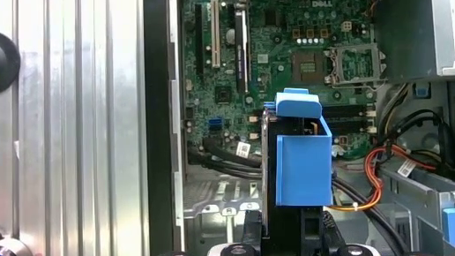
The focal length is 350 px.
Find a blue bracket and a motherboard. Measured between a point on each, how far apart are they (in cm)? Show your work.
Blue bracket: pixel (302, 155), depth ~ 12.3 cm
Motherboard: pixel (259, 39), depth ~ 45.3 cm
Gap across the image ~ 8.8 cm
Depth gap = 45.3 - 12.3 = 33.0 cm
Distance = sqrt(gap across the image**2 + depth gap**2) = sqrt(8.8**2 + 33.0**2) = 34.2 cm
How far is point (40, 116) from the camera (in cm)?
44.5
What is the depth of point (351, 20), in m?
0.462
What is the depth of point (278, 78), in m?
0.451
